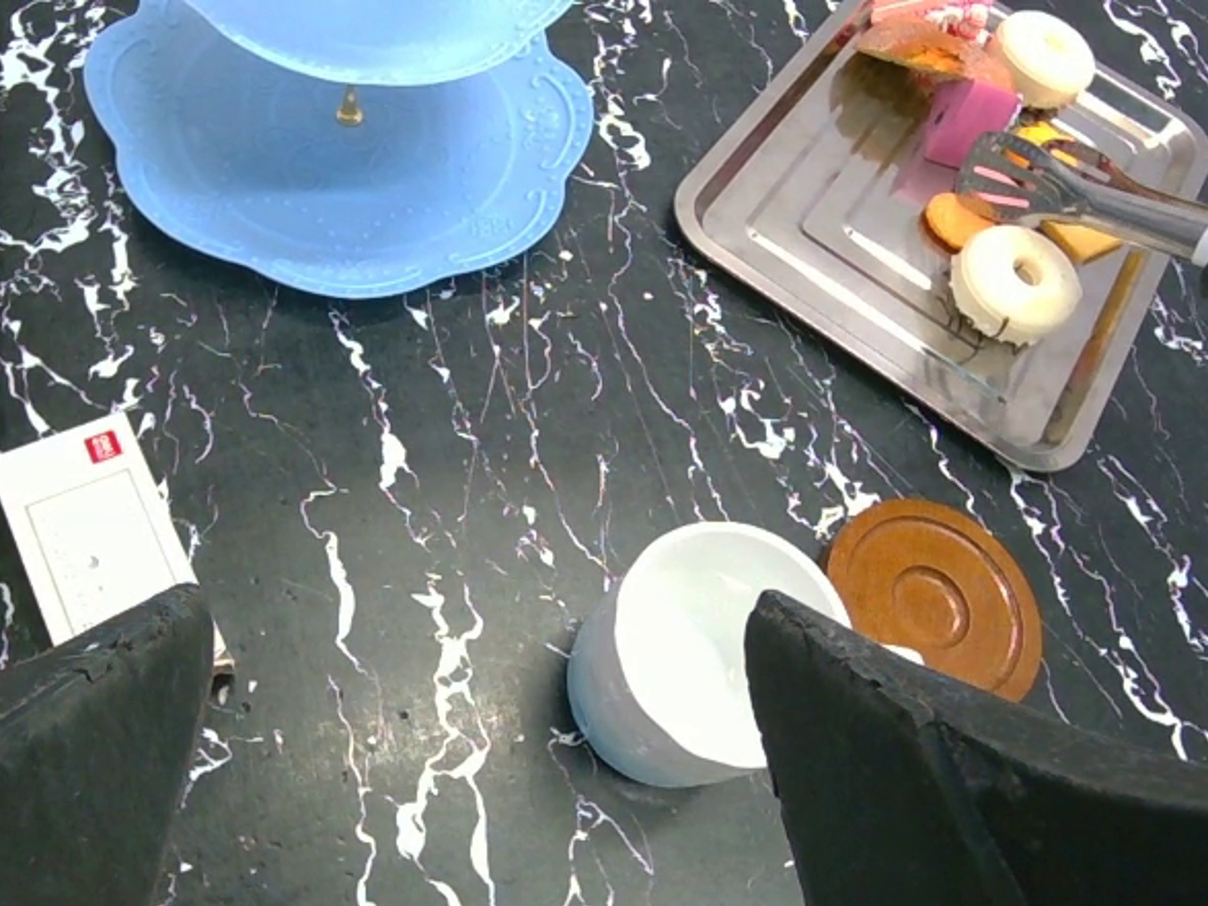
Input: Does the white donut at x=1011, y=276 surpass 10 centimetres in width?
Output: no
